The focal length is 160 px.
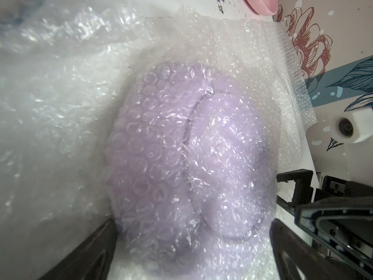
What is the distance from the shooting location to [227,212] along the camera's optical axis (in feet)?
0.38

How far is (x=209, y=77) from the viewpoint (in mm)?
120

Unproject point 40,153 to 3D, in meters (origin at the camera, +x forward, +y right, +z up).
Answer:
(0.082, -0.073, -0.006)

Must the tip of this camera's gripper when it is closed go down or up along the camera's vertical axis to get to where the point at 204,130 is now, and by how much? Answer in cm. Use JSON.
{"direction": "up", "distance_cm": 5.5}

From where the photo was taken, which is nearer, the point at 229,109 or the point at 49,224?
the point at 49,224

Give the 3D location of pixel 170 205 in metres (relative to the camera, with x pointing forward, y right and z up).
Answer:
(0.092, -0.009, -0.035)

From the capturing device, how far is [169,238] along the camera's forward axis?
3.56 inches

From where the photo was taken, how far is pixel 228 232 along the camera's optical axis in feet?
0.37

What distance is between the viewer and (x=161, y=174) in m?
0.09

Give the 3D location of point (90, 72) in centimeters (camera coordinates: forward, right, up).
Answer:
(10.1, -6.1, 4.0)

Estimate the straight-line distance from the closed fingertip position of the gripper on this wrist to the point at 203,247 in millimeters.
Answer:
18

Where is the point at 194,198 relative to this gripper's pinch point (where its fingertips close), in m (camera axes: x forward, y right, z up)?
(0.004, 0.002, 0.014)

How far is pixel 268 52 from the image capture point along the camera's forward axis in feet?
1.12

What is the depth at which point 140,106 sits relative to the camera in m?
0.10

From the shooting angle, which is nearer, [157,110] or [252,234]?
[157,110]

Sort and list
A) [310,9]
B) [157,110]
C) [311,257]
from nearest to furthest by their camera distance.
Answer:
[311,257] < [157,110] < [310,9]

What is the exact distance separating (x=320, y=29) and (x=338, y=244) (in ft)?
1.72

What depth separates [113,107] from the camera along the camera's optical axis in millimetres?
107

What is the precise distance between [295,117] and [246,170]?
377 millimetres

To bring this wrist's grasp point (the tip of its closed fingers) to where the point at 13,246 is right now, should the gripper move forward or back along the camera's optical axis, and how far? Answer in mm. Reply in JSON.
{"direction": "back", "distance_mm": 23}

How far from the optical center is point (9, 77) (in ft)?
0.25

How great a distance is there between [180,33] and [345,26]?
48.5 cm

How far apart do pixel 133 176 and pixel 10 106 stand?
6.5 cm

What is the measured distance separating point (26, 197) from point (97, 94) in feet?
0.20

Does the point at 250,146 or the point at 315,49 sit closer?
the point at 250,146

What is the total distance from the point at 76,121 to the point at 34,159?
2.5cm

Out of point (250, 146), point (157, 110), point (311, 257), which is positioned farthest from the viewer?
point (250, 146)
